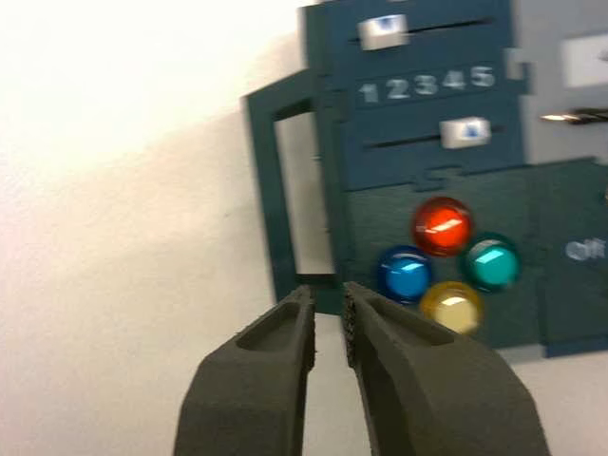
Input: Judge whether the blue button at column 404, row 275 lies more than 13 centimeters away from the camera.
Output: yes
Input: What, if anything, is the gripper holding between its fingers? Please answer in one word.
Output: Nothing
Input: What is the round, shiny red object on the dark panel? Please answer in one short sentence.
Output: It appears to be a red push button.
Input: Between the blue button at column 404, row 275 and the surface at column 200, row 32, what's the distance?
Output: 22.1 centimeters
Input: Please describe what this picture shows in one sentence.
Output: A dark two-fingered gripper is positioned above a pale surface, near a dark blue-green panel with sliders, printed numbers and four round coloured buttons.
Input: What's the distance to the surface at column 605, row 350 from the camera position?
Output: 22.7 centimeters
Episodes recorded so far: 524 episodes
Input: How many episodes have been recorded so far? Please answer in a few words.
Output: 524 episodes
